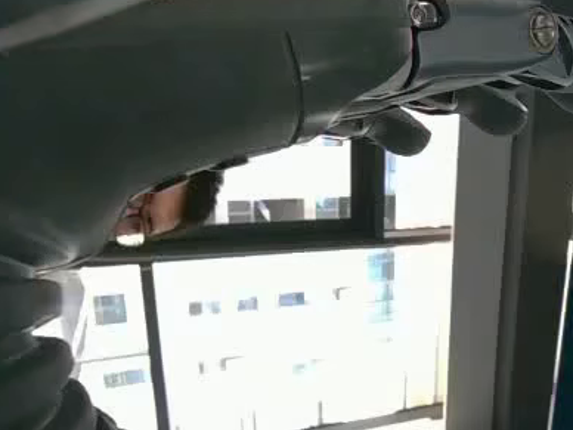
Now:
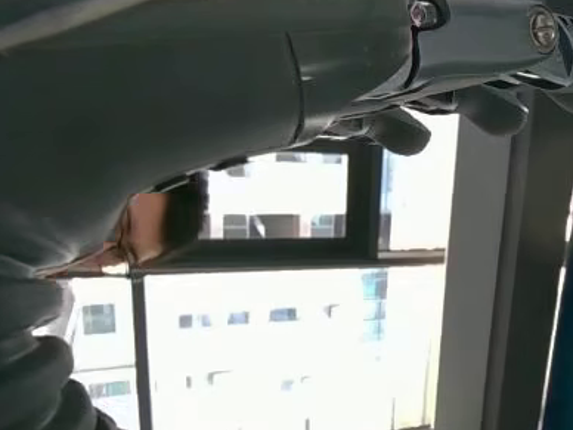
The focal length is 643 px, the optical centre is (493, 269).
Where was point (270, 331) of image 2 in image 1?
[280, 316]
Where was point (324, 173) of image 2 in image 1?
[326, 154]
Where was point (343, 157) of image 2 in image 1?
[345, 138]
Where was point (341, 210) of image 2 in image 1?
[345, 193]
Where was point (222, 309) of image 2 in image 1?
[231, 295]
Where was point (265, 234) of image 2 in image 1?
[269, 217]
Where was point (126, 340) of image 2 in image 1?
[137, 329]
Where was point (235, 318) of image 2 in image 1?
[244, 304]
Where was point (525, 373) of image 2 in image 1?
[535, 347]
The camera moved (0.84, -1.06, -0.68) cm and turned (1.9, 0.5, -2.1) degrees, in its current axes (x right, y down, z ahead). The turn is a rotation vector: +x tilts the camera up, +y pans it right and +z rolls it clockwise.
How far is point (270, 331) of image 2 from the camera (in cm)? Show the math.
Match in image 1: (280, 316)
Lens distortion: small
With the camera's turn undone = (280, 316) rotated by (-1.9, -0.5, 2.1) degrees = (271, 330)
Parallax in x = 271 - 270 = 1 px, too small to triangulate
Depth ≈ 323.4 cm
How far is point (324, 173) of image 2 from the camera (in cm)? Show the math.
Match in image 1: (326, 154)
Lens distortion: small
With the camera's turn undone = (326, 154) rotated by (-1.9, -0.5, 2.1) degrees = (325, 170)
Parallax in y = 170 - 173 = -3 px, too small to triangulate
Depth ≈ 308.9 cm
